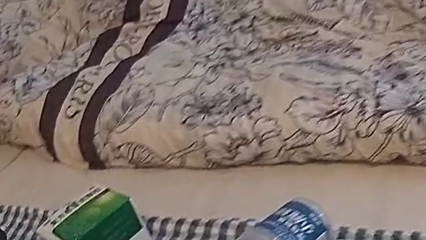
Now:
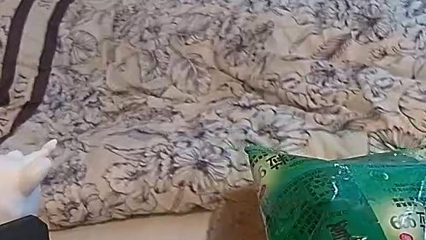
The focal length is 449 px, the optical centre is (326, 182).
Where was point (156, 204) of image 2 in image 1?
[353, 150]
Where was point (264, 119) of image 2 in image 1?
out of view
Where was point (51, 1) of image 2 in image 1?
out of view
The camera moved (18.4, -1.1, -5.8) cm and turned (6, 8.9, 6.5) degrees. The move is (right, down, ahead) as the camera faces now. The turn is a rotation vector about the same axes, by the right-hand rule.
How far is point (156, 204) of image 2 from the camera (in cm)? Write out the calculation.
Same point in image 1: (353, 150)
Lens distortion: too large to triangulate
Depth ≈ 59.2 cm
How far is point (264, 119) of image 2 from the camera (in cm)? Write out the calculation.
Same point in image 1: out of view, so can't triangulate
Depth ≈ 65.7 cm
